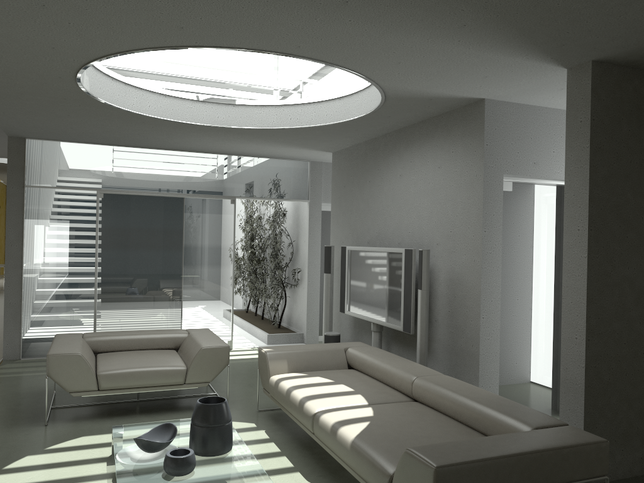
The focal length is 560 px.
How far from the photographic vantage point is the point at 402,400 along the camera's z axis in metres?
3.91

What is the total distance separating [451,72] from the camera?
3.85m

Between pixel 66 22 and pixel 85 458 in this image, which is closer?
pixel 66 22

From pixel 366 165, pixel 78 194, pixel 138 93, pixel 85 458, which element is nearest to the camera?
pixel 85 458

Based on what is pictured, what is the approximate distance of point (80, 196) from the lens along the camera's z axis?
704 centimetres

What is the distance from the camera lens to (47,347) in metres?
6.91

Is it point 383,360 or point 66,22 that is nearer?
point 66,22

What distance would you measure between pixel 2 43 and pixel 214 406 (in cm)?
260

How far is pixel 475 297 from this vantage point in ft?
15.0

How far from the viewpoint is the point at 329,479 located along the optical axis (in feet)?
11.7

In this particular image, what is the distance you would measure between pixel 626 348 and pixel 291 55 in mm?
2900

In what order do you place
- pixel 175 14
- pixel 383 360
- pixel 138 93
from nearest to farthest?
pixel 175 14
pixel 383 360
pixel 138 93

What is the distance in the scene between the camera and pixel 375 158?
6.25 meters

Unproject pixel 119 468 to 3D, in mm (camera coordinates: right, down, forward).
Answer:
(-1153, 1289, 3172)

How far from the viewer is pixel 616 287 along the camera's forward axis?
3625mm

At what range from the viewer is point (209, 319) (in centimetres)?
761

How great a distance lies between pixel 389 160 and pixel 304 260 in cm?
282

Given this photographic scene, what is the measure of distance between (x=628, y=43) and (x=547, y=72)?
62 centimetres

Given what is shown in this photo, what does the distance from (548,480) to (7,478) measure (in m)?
3.15

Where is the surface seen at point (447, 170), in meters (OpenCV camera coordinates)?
(1.12, -0.63, 4.97)

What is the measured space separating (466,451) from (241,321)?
23.9 ft

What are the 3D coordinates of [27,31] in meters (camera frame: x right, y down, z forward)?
(-1.72, -1.22, 3.25)
